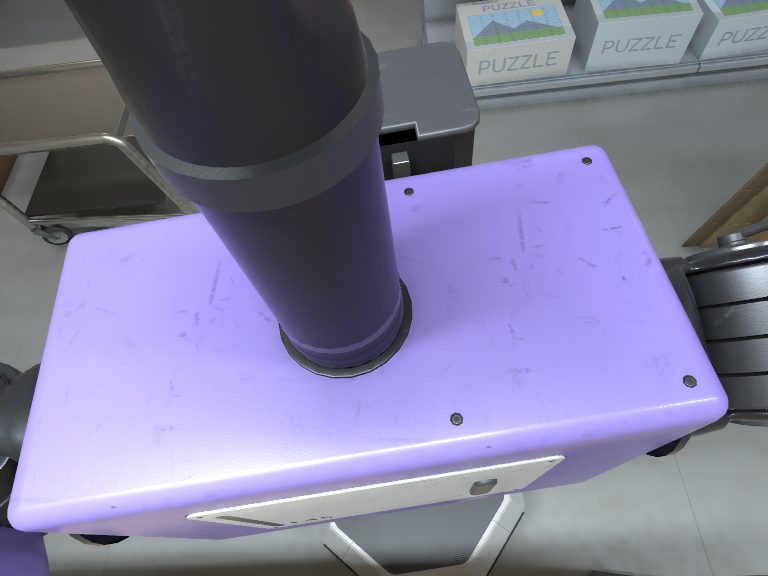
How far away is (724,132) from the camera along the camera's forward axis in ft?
6.049

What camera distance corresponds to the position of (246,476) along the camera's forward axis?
0.213 meters

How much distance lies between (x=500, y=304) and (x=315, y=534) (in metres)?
1.291

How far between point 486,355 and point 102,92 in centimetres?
175.6

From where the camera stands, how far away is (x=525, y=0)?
6.208ft

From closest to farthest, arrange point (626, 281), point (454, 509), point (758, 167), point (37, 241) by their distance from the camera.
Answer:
1. point (626, 281)
2. point (454, 509)
3. point (758, 167)
4. point (37, 241)

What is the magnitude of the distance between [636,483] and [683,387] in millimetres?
1311

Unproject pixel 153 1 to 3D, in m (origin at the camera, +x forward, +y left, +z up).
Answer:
(0.076, 0.037, 0.046)

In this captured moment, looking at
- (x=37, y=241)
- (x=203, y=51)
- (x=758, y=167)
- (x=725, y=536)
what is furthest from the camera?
(x=37, y=241)

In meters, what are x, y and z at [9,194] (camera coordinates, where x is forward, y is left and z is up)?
(2.073, 1.626, 0.406)

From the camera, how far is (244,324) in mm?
249

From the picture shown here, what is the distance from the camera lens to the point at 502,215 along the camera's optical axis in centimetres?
26.6

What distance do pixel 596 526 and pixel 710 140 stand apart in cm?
149.5

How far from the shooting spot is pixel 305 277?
6.07 inches

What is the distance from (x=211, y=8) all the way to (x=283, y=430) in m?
0.182

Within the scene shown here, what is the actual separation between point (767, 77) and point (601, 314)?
2.421 metres

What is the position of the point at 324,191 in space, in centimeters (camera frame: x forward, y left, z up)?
(12.5, 1.6, 2.5)

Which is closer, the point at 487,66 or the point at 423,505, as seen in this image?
the point at 423,505

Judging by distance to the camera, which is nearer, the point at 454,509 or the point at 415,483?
the point at 415,483

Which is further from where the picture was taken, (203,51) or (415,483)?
(415,483)

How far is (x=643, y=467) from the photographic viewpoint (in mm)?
1314

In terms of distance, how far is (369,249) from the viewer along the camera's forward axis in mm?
161

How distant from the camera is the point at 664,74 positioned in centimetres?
187.9
